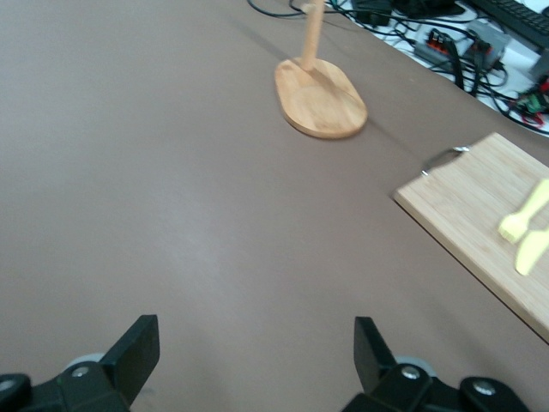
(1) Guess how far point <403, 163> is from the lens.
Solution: 48.9 centimeters.
